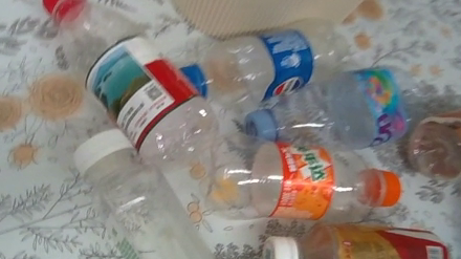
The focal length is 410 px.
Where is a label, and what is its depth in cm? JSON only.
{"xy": [136, 84], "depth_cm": 28.0}
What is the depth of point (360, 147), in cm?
36.0
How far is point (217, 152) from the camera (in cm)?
31.3
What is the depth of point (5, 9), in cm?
34.8
